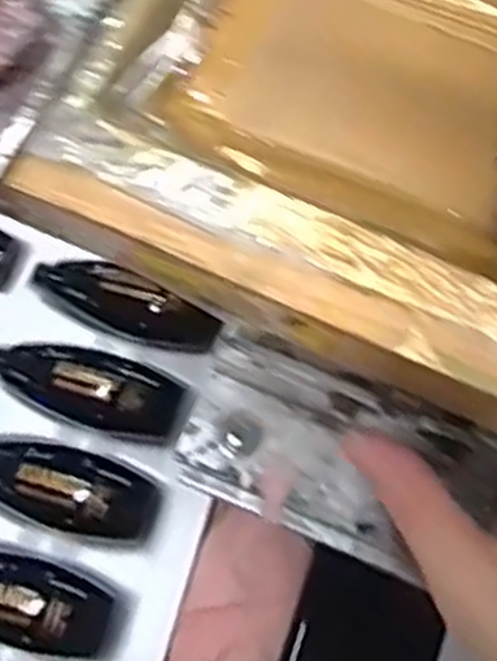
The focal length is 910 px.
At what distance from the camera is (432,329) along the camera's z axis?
0.20 m

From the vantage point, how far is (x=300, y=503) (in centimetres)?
34.5

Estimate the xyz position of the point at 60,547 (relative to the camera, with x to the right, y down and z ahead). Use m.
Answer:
(-0.091, 0.102, 0.462)

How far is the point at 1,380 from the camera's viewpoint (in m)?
0.48

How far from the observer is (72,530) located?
1.528 feet

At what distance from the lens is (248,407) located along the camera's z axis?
0.35 meters

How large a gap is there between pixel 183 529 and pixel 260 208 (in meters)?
0.29

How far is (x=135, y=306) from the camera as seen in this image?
0.53 meters

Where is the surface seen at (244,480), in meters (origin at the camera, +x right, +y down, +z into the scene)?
(-0.002, 0.053, 0.345)

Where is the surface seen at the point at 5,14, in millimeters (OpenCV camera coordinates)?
(-54, -70, 193)

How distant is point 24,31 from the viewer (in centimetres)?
19.3

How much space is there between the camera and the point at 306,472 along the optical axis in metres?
0.35

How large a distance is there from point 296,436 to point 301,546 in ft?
0.46

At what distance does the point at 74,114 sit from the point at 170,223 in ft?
0.12

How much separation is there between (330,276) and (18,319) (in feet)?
1.09

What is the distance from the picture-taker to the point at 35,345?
0.49 meters

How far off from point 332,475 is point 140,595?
152mm
